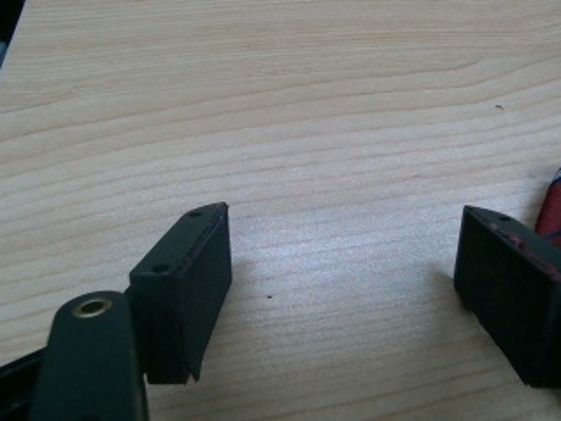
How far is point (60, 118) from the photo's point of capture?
14.2cm

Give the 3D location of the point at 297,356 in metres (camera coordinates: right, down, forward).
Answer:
(0.004, 0.038, 0.097)

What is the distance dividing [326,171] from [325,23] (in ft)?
0.25

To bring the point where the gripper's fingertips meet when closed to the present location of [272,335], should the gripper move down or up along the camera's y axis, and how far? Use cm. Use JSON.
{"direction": "down", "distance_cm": 2.5}

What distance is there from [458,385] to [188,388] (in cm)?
6.7

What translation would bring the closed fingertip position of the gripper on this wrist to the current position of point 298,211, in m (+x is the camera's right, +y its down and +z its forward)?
(-0.012, -0.007, 0.006)

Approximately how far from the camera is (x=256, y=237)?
11.5 cm

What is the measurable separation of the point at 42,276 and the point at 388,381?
9.9cm

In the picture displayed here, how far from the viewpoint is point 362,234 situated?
4.45 inches

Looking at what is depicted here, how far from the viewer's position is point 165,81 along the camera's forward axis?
0.15 metres

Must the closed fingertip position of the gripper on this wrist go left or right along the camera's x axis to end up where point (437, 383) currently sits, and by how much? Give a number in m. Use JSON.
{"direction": "right", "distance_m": 0.021}

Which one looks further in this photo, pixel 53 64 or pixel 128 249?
pixel 53 64

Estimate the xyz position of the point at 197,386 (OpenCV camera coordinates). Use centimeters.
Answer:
(-2.0, 4.4, 9.6)

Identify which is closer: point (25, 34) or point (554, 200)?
point (554, 200)

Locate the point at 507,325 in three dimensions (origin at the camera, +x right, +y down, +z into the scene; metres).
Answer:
(0.045, 0.023, 0.071)

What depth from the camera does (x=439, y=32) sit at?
6.18 inches

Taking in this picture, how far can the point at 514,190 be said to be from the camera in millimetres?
117

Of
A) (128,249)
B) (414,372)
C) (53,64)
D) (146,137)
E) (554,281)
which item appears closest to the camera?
(554,281)

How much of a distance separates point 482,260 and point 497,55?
0.11 meters

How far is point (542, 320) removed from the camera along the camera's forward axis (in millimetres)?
61

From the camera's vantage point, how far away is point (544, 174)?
0.12 m

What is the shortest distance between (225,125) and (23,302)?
8.0 cm

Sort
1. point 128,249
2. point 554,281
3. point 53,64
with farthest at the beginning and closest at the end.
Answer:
point 53,64
point 128,249
point 554,281

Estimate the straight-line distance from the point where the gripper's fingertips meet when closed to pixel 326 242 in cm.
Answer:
0.5

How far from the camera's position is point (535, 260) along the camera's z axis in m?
0.06

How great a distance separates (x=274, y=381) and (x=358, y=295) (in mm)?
31
